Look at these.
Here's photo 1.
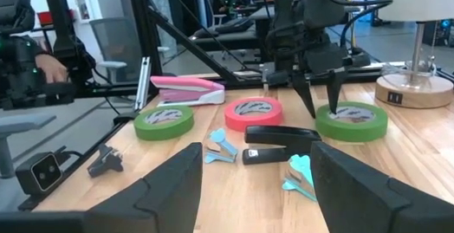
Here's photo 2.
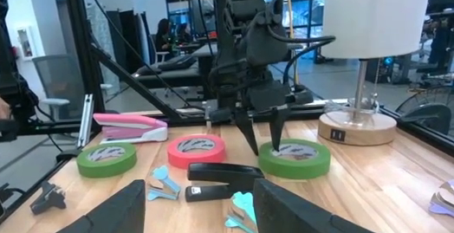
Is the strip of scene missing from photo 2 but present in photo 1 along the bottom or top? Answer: bottom
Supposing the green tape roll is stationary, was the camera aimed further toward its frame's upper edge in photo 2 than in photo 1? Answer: yes
